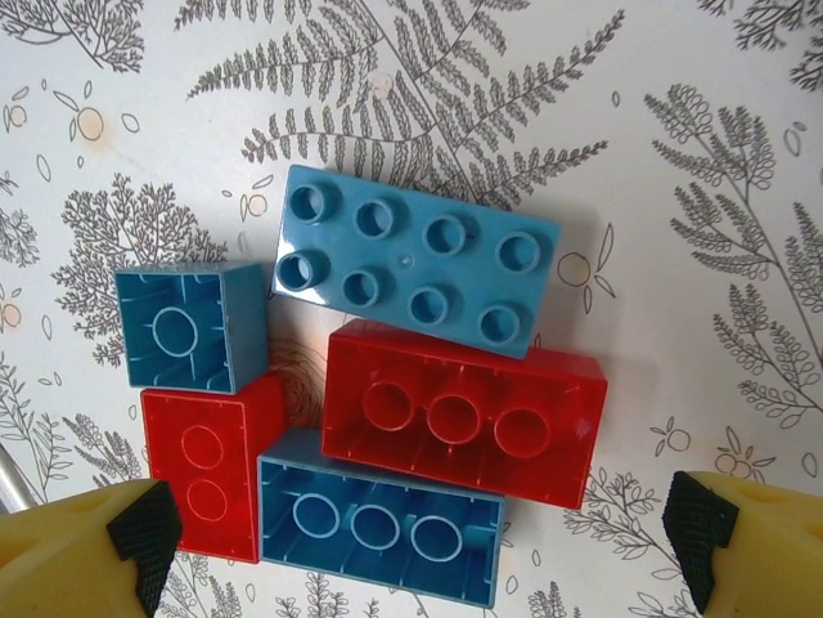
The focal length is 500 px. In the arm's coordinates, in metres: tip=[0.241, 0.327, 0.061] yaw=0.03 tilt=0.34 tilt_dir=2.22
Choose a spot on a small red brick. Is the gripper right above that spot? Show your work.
Small red brick: pixel (206, 462)
Spot straight below the gripper: (443, 437)
Gap right in the image ≈ -0.065 m
Gap up in the image ≈ -0.012 m
Image right, in the arm's axes = (cos(yaw), sin(yaw)) = (cos(0.03), sin(0.03)) = (1.000, 0.030)
Image up, in the arm's axes = (-sin(yaw), cos(yaw)) = (-0.030, 1.000)
Move = gap right * image right + gap up * image up = -0.065 * (1.000, 0.030) + (-0.012) * (-0.030, 1.000) = (-0.065, -0.014) m
Target = tip + move = (0.241, 0.327) + (-0.065, -0.014) = (0.176, 0.313) m
Length of the move = sqrt((-0.065)^2 + (-0.014)^2) = 0.066 m
Lined up (within 0.02 m)? 0.066 >= 0.02, so no
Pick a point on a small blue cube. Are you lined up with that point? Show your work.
Small blue cube: pixel (189, 325)
Spot straight below the gripper: (443, 437)
Gap right in the image ≈ -0.070 m
Gap up in the image ≈ 0.025 m
Image right, in the arm's axes = (cos(yaw), sin(yaw)) = (cos(0.03), sin(0.03)) = (1.000, 0.030)
Image up, in the arm's axes = (-sin(yaw), cos(yaw)) = (-0.030, 1.000)
Move = gap right * image right + gap up * image up = -0.070 * (1.000, 0.030) + 0.025 * (-0.030, 1.000) = (-0.071, 0.023) m
Target = tip + move = (0.241, 0.327) + (-0.071, 0.023) = (0.170, 0.350) m
Length of the move = sqrt((-0.071)^2 + 0.023^2) = 0.075 m
Lined up (within 0.02 m)? 0.075 >= 0.02, so no
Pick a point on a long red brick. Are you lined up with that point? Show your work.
Long red brick: pixel (462, 408)
Spot straight below the gripper: (443, 437)
Gap right in the image ≈ 0.004 m
Gap up in the image ≈ 0.006 m
Image right, in the arm's axes = (cos(yaw), sin(yaw)) = (cos(0.03), sin(0.03)) = (1.000, 0.030)
Image up, in the arm's axes = (-sin(yaw), cos(yaw)) = (-0.030, 1.000)
Move = gap right * image right + gap up * image up = 0.004 * (1.000, 0.030) + 0.006 * (-0.030, 1.000) = (0.004, 0.006) m
Target = tip + move = (0.241, 0.327) + (0.004, 0.006) = (0.245, 0.333) m
Length of the move = sqrt(0.004^2 + 0.006^2) = 0.007 m
Lined up (within 0.02 m)? 0.007 < 0.02, so yes
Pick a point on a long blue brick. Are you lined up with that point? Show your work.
Long blue brick: pixel (419, 258)
Spot straight below the gripper: (443, 437)
Gap right in the image ≈ -0.006 m
Gap up in the image ≈ 0.043 m
Image right, in the arm's axes = (cos(yaw), sin(yaw)) = (cos(0.03), sin(0.03)) = (1.000, 0.030)
Image up, in the arm's axes = (-sin(yaw), cos(yaw)) = (-0.030, 1.000)
Move = gap right * image right + gap up * image up = -0.006 * (1.000, 0.030) + 0.043 * (-0.030, 1.000) = (-0.007, 0.043) m
Target = tip + move = (0.241, 0.327) + (-0.007, 0.043) = (0.234, 0.370) m
Length of the move = sqrt((-0.007)^2 + 0.043^2) = 0.044 m
Lined up (within 0.02 m)? 0.044 >= 0.02, so no
